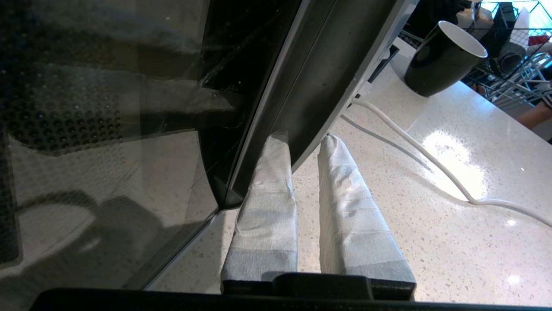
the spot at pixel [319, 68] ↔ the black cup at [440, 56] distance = 415 mm
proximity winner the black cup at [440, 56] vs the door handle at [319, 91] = the door handle
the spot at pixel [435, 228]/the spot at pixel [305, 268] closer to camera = the spot at pixel [305, 268]
